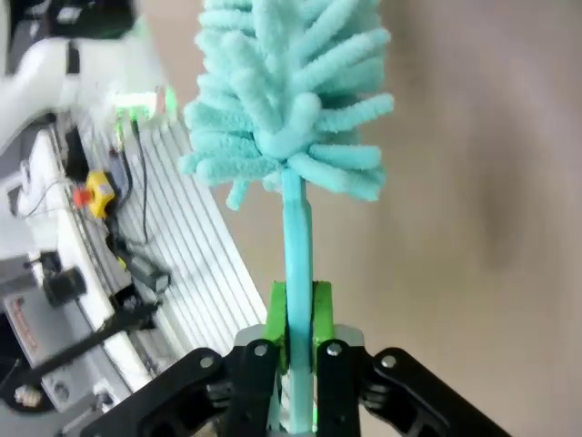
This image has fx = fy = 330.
Estimate depth: point (169, 105). 21.0 in
Checking: how far is point (169, 105) from point (568, 250)? 23.6 in
Which object lies further away from the lens, point (106, 283) or point (232, 55)? point (106, 283)
hey which is further back, point (400, 88) or point (380, 257) point (380, 257)
